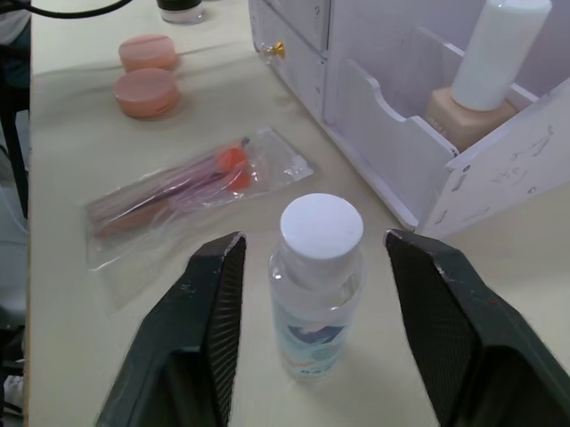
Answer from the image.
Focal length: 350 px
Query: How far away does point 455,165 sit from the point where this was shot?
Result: roughly 16.4 cm
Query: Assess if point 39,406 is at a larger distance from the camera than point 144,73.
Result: no
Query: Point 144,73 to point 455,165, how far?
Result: roughly 27.8 cm
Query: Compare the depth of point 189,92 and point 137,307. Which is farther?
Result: point 189,92
